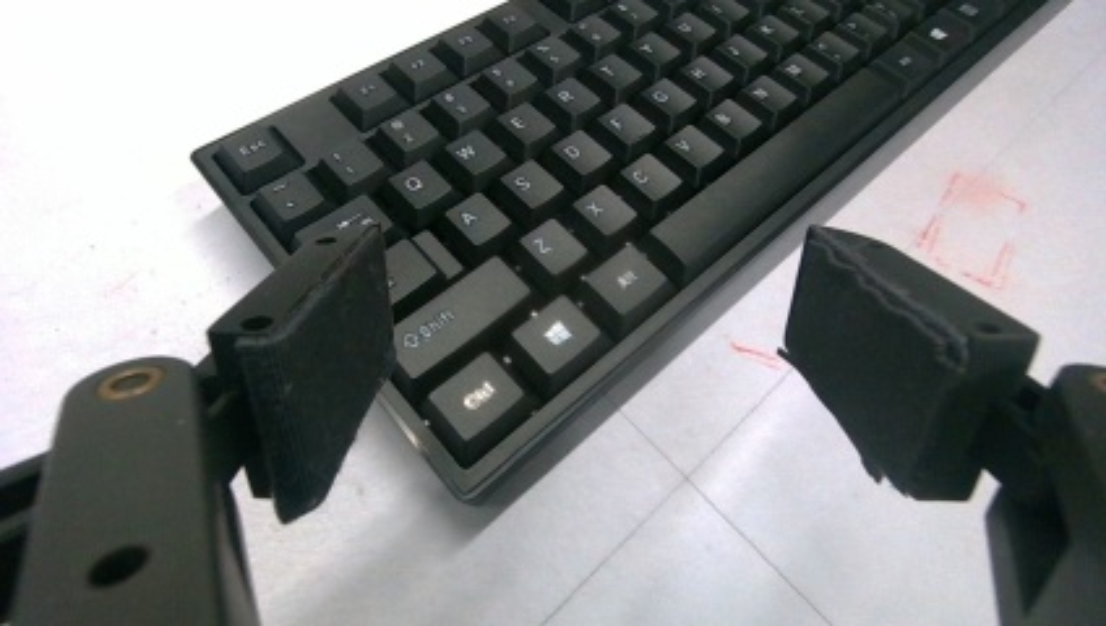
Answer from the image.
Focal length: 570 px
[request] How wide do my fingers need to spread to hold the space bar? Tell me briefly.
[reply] 17 mm or so.
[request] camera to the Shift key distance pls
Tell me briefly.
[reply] The camera is 133 mm from the Shift key.
